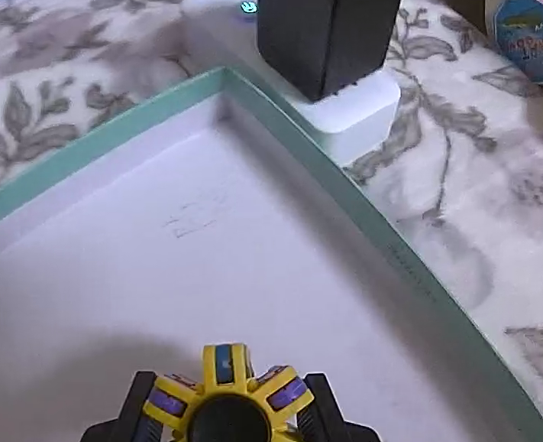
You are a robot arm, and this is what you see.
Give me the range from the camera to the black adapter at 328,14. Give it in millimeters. Roughly 143 millimeters.
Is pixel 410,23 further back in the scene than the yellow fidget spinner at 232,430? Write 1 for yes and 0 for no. 1
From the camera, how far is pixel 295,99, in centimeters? The depth is 18.5 centimeters.
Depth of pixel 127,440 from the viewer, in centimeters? Approximately 8.0 centimeters.
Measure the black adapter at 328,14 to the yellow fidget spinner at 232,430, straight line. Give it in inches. Estimated: 4.9 inches.
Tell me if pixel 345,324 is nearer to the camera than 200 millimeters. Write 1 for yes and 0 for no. 1
